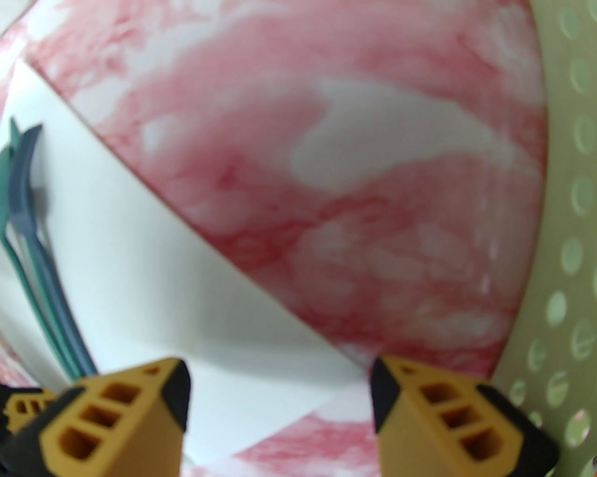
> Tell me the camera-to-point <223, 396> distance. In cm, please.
10.8 cm.
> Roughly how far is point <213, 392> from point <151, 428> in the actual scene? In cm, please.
5.2 cm.
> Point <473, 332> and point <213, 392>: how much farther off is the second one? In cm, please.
2.7 cm.
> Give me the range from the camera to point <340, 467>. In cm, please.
11.1 cm.
